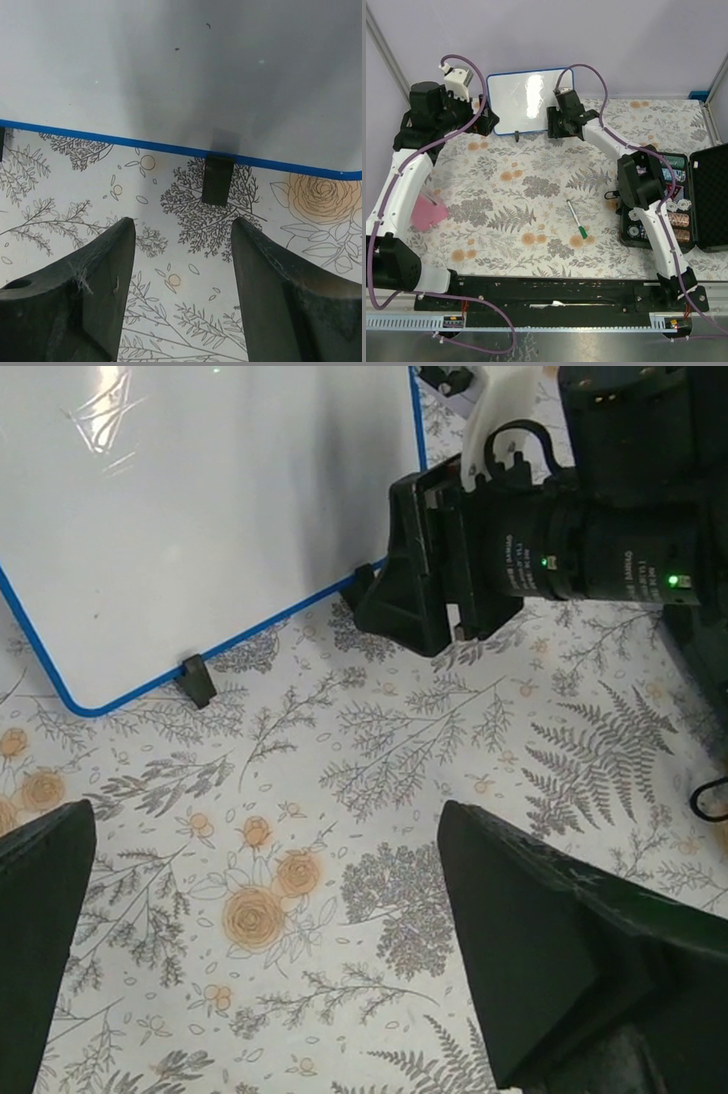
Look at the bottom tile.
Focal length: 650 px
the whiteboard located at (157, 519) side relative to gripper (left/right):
Left
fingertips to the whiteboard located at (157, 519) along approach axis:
0.266 m
